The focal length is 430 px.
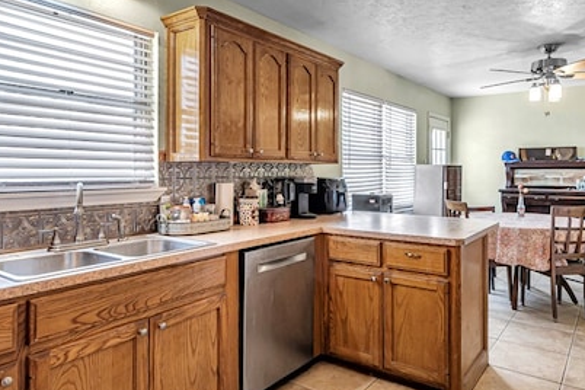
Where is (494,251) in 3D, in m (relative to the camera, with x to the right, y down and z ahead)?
(1.84, 0.51, 3.78)

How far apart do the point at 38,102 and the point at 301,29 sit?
7.56 ft

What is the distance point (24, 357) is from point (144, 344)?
457 mm

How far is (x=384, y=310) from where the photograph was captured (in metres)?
2.60

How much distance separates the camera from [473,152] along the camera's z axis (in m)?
6.94

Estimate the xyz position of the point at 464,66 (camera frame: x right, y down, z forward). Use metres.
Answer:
(2.07, -1.54, 4.86)

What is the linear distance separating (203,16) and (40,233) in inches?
57.4

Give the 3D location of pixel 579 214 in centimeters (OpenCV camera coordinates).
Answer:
(247, 17, 348)

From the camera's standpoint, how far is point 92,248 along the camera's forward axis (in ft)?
7.48

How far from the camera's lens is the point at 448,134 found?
23.1 feet

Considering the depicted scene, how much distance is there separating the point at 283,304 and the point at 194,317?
1.99ft

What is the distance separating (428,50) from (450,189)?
197cm

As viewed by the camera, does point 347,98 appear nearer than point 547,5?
No

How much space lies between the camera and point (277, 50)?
9.98ft

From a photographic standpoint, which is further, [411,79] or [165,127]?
[411,79]

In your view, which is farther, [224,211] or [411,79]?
[411,79]

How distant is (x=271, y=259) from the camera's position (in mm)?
2498

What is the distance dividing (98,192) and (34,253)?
1.50 ft

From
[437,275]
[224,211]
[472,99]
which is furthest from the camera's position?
[472,99]

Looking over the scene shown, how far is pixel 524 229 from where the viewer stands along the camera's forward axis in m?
3.64

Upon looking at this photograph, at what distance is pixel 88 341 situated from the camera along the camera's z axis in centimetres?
176

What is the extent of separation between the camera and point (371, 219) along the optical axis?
3.30 meters

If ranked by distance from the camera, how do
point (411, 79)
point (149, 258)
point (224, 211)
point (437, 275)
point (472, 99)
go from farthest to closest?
point (472, 99), point (411, 79), point (224, 211), point (437, 275), point (149, 258)
